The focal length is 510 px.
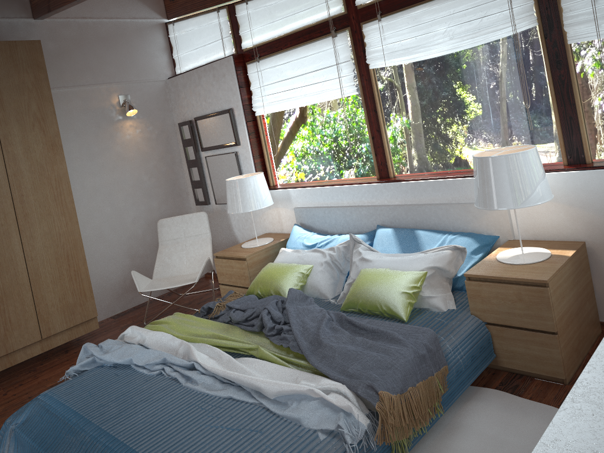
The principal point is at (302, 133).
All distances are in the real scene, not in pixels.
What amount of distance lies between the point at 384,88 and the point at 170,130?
270cm

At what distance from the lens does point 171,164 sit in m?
5.52

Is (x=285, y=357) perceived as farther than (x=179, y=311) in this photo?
No

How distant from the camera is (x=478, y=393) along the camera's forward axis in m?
2.47

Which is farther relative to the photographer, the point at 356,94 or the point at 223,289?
the point at 223,289

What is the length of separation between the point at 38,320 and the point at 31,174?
1.10 meters

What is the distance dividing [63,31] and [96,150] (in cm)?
117

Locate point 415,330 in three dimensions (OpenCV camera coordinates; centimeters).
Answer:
(53, 93, 242)

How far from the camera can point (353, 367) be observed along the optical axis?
2.14 metres

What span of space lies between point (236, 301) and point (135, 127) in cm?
266

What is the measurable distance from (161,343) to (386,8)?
2644 millimetres

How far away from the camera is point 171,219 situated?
496 cm

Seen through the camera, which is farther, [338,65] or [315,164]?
[315,164]

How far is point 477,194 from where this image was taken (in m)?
2.78

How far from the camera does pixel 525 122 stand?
10.3ft

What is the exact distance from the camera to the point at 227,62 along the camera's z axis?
4.81m

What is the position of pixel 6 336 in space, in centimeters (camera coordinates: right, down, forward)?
(-214, 148, 374)

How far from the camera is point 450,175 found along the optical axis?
3.45 m

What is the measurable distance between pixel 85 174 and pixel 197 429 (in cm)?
328

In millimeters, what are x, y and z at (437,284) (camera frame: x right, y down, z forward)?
(782, 875, 2972)

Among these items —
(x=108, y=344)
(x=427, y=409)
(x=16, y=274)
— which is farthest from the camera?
(x=16, y=274)

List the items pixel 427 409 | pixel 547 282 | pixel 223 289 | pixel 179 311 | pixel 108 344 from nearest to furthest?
pixel 427 409 < pixel 547 282 < pixel 108 344 < pixel 223 289 < pixel 179 311

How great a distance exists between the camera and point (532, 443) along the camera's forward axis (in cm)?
208
